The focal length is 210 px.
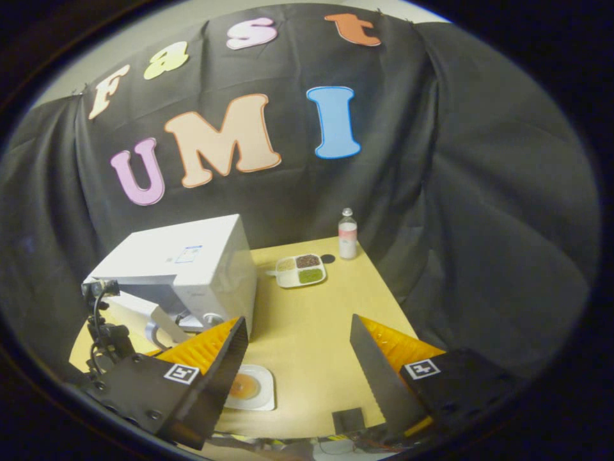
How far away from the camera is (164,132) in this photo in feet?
1.651

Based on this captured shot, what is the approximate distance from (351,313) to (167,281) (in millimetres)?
429

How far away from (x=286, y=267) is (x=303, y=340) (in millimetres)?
299

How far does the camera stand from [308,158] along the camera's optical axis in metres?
0.638

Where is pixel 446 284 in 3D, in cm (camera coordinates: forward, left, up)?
(70.2, -60.3, -25.5)

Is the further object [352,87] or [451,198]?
[451,198]

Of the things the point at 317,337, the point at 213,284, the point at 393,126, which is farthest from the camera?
the point at 393,126

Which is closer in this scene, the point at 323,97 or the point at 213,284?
the point at 213,284

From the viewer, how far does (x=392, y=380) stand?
63 mm

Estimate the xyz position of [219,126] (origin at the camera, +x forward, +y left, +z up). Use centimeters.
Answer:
(53.1, 27.3, 38.1)

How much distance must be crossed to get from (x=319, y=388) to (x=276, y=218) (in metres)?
0.622

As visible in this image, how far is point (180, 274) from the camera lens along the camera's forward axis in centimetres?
30.9

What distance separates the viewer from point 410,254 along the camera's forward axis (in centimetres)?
83.7

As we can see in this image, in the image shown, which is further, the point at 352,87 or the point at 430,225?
the point at 430,225

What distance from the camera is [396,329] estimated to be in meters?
0.396

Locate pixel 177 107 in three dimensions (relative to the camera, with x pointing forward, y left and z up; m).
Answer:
(0.467, 0.430, 0.487)

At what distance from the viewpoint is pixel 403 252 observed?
84.8 cm

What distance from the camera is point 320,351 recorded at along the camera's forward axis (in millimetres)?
378

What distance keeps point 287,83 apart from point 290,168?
337mm

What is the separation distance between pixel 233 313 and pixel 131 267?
27.3 centimetres

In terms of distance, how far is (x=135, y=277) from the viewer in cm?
30.5

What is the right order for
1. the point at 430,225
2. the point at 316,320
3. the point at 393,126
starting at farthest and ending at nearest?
the point at 430,225, the point at 393,126, the point at 316,320

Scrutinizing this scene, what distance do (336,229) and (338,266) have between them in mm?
195
